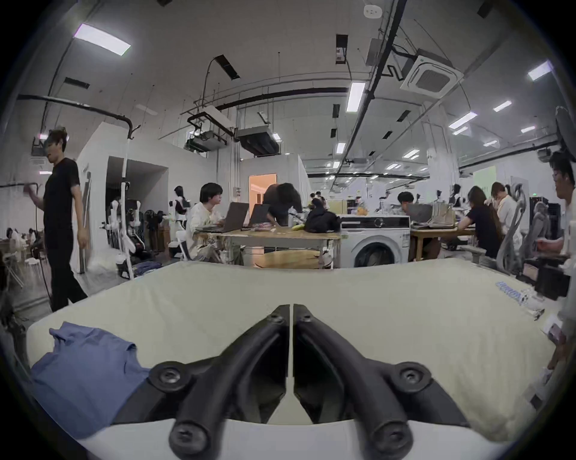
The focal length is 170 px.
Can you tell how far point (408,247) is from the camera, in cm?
114.3
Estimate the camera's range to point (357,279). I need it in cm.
72.4
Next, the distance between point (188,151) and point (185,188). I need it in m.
1.260
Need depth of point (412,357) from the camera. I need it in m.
0.233
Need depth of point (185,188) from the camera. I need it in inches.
175.6
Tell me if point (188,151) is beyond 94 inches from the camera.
Yes.
